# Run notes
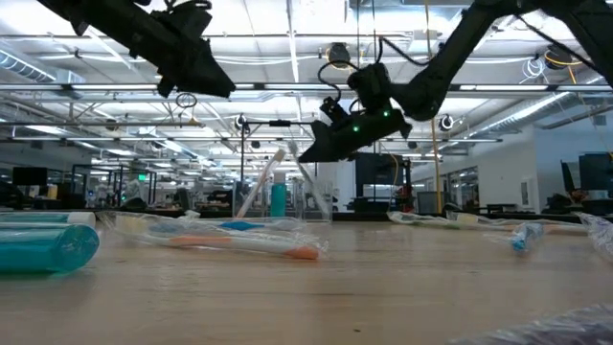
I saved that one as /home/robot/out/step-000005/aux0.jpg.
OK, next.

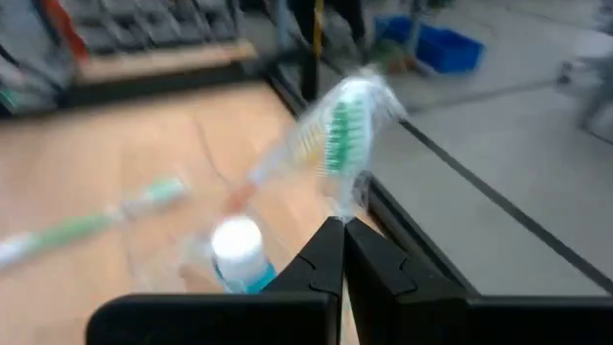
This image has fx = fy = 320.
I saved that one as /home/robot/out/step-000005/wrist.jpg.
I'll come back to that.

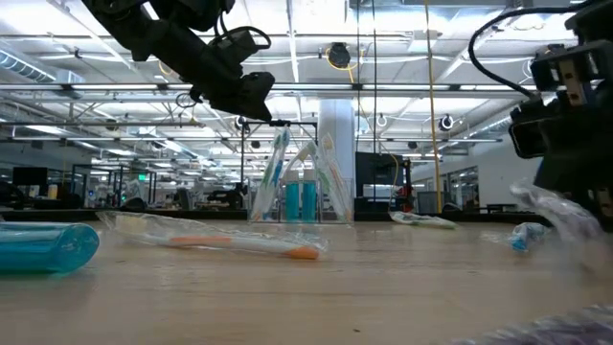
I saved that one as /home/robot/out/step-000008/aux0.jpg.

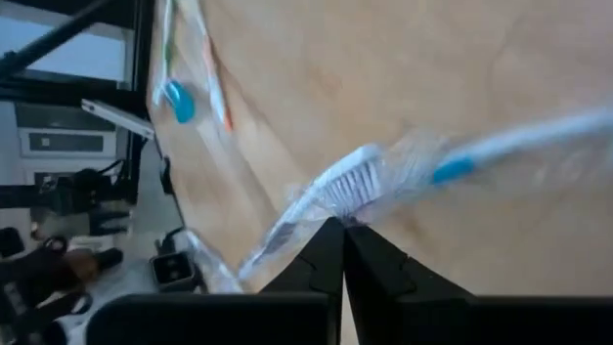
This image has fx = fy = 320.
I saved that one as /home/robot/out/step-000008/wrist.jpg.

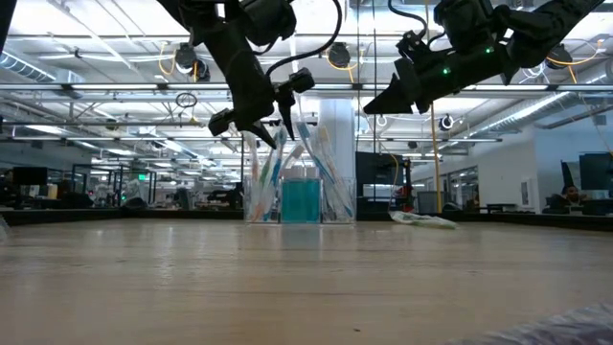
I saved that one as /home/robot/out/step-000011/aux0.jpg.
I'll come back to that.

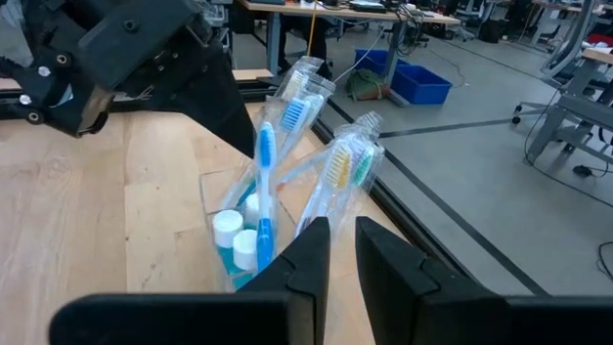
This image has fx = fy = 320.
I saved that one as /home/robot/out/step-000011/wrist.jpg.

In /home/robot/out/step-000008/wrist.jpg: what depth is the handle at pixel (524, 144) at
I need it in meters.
0.103
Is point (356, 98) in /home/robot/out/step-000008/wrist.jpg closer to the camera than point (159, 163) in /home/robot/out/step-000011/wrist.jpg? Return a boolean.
True
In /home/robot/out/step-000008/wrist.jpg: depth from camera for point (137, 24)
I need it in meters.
0.570
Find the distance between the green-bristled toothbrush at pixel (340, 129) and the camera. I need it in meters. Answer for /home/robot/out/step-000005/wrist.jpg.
0.105
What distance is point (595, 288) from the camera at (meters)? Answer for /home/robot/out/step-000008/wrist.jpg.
0.089
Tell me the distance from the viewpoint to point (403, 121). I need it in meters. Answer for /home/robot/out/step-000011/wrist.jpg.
2.655
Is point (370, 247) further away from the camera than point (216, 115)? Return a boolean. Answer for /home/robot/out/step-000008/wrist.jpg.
False
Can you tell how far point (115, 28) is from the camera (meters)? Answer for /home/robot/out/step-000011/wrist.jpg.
0.133
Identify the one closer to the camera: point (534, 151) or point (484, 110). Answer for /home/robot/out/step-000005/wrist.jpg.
point (534, 151)
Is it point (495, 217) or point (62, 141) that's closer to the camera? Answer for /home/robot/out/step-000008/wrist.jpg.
point (495, 217)
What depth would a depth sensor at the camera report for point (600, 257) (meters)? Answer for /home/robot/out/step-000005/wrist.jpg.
1.216
